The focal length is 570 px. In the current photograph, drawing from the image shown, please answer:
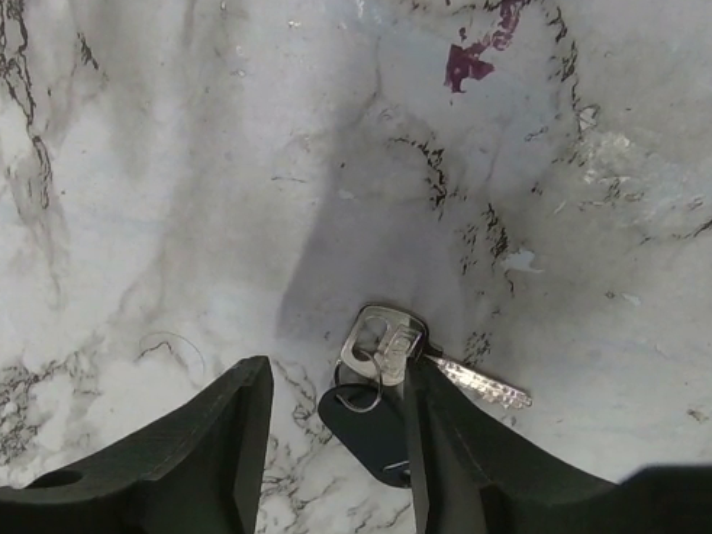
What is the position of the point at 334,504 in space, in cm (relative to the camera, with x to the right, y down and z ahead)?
(-0.8, 8.4, 19.6)

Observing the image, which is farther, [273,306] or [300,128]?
[273,306]

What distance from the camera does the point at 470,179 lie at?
0.416ft

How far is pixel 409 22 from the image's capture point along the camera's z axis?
11.4 cm

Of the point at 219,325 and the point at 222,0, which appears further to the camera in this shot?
the point at 219,325

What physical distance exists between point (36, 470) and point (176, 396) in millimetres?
94

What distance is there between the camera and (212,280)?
0.16 metres

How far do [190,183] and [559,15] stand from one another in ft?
0.30

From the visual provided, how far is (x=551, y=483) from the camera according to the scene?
0.07 meters

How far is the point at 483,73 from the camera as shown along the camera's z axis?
0.379 feet

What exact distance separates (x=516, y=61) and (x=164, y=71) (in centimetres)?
7.7

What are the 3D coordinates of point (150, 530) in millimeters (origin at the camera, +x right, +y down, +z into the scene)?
(-25, 32, 68)

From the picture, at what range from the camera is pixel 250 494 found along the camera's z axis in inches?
5.00

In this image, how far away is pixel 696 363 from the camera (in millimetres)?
136

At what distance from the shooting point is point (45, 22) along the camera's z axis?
132mm

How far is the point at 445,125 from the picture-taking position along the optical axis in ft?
0.40

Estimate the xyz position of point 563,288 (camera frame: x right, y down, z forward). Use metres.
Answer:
(0.049, 0.005, 0.135)

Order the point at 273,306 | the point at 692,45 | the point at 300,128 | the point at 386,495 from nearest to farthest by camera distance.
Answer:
the point at 692,45
the point at 300,128
the point at 273,306
the point at 386,495

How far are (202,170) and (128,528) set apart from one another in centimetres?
9.6

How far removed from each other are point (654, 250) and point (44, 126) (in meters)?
0.15

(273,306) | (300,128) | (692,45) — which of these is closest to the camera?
(692,45)
